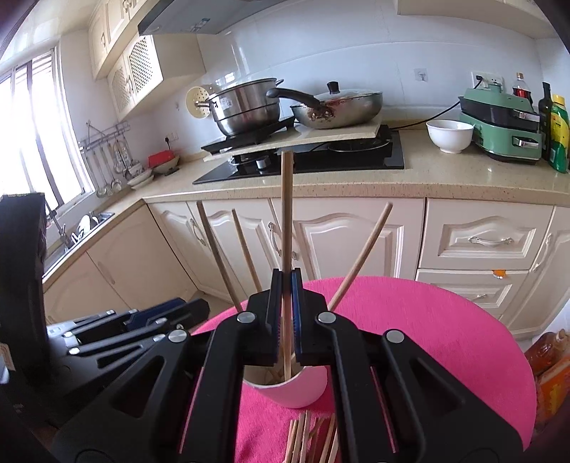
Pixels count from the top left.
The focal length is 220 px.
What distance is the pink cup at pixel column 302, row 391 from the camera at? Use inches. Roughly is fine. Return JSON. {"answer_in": 6}
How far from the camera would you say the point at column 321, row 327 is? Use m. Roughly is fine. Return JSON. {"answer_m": 0.07}
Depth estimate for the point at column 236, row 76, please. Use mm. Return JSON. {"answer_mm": 1005}
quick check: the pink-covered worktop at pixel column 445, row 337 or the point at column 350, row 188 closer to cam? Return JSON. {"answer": "pink-covered worktop at pixel column 445, row 337"}
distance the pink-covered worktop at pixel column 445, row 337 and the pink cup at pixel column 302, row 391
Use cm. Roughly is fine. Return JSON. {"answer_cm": 20}
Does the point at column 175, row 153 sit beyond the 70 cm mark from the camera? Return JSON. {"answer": true}
